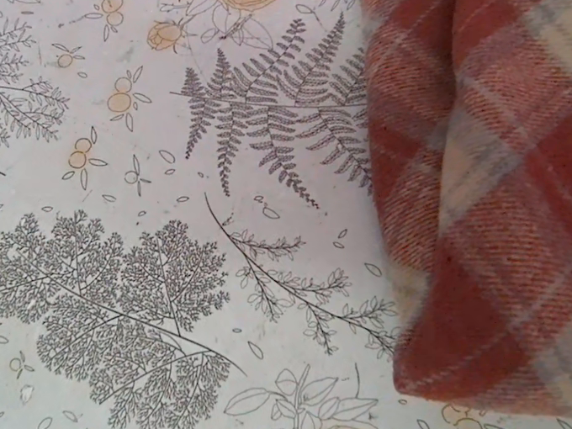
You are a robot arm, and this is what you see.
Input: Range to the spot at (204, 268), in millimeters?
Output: 267 mm.
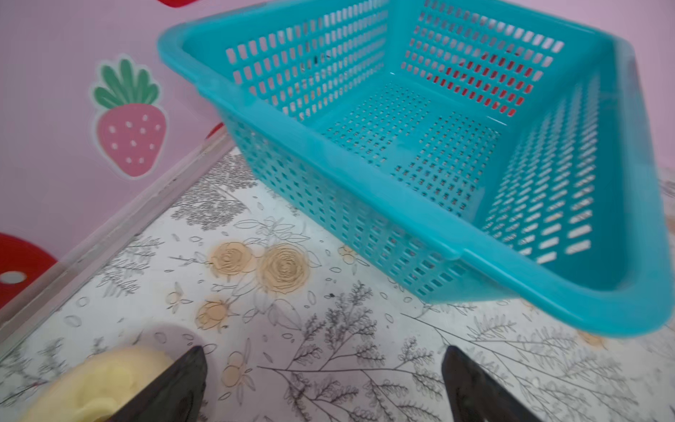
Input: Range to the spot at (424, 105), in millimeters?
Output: 346 mm.
